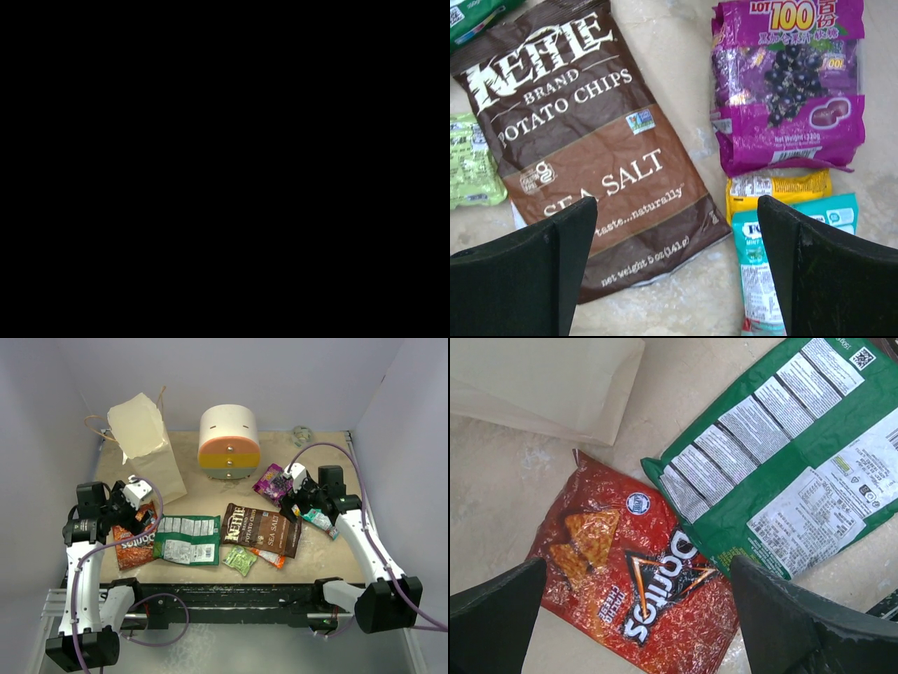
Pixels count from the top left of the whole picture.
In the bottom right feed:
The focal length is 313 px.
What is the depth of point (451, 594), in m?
0.390
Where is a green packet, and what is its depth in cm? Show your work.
Position in the image: (787, 469)
Endpoints: (730, 386), (859, 539)
Apparent size = sqrt((859 - 730)**2 + (539 - 386)**2) = 200 px
True size ~ 19.2 cm
Depth = focal length * true size / apparent size = 313 * 19.2 / 200 = 30.0 cm
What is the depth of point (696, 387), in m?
0.335
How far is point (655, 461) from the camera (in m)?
0.315
